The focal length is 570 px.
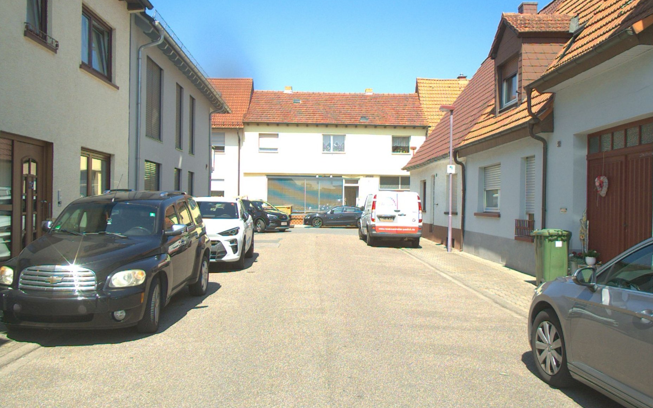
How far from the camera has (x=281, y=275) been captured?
11.8m

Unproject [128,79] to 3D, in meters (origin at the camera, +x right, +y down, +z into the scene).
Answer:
(-5.07, -3.04, 14.58)

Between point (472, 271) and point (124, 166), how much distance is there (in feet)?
29.2

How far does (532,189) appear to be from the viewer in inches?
521

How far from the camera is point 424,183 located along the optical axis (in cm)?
2631

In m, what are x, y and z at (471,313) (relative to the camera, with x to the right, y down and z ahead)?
(2.07, 1.49, 8.07)

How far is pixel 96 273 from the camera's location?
6056 mm

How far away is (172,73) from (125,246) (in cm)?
1366

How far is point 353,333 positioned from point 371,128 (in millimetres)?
32265

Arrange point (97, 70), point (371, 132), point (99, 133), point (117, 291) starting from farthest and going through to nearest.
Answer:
point (371, 132) > point (97, 70) > point (99, 133) > point (117, 291)

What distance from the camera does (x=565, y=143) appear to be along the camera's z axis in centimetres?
1125

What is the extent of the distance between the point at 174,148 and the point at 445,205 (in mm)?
10031

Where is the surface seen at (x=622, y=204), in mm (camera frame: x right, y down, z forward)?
(5057, 0, 9613)

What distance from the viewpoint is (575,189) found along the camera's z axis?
35.6ft

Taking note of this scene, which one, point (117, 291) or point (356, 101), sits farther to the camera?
point (356, 101)

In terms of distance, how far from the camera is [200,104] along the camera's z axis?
79.5ft

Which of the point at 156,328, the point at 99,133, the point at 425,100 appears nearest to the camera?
the point at 156,328

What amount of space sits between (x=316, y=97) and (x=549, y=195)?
103ft

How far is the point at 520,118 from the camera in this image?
13.3 m

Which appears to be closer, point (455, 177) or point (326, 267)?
point (326, 267)

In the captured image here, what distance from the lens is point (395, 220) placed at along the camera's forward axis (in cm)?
1939

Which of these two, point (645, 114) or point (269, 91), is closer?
point (645, 114)

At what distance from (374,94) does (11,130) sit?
117 ft
